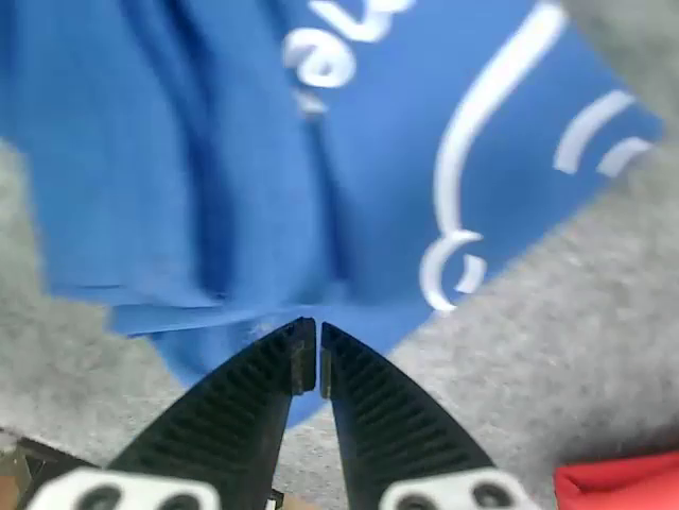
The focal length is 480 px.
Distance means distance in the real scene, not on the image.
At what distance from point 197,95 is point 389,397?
0.300 feet

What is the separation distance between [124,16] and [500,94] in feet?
0.313

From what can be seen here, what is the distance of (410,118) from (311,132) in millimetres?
27

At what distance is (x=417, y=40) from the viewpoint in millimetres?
120

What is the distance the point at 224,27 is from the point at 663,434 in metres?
0.240

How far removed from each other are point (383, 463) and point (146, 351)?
146 millimetres

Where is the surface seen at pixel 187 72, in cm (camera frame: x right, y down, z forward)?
(-4.2, -4.7, 12.5)

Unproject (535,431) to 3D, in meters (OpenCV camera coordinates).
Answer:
(0.084, 0.080, 0.219)

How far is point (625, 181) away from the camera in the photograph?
0.146 metres

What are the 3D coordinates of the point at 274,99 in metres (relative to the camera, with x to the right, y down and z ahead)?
(-0.020, -0.041, 0.127)

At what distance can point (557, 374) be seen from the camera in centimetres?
19.6

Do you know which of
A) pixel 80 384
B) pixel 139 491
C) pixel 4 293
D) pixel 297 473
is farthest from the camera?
pixel 297 473

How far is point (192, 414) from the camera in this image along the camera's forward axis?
0.296 feet

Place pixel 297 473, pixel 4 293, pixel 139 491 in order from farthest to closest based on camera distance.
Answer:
pixel 297 473 → pixel 4 293 → pixel 139 491

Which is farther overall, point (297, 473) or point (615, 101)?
point (297, 473)

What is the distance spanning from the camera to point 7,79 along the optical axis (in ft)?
0.410

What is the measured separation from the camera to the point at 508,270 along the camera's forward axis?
167 mm

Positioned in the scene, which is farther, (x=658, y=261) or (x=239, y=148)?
(x=658, y=261)

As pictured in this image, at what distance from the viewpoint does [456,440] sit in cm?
8.7

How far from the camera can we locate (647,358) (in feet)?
0.619

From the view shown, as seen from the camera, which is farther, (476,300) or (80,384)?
(80,384)

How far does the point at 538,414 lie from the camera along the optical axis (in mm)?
212
